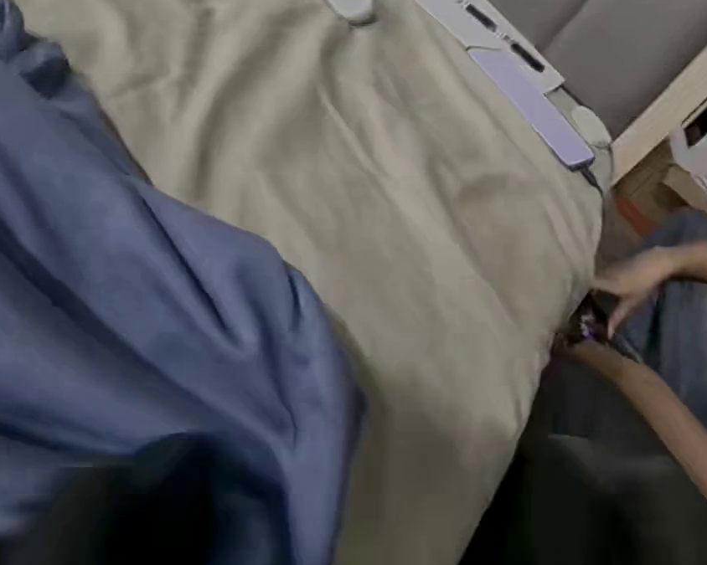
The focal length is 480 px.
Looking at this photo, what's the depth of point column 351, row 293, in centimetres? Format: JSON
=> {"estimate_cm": 19.2}
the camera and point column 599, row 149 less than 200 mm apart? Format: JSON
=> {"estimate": false}
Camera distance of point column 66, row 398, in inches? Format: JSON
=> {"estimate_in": 4.1}
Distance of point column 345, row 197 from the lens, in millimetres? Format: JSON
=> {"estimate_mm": 222}
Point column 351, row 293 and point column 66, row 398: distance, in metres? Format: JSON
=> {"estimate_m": 0.115}
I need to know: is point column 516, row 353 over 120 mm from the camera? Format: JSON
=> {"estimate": true}
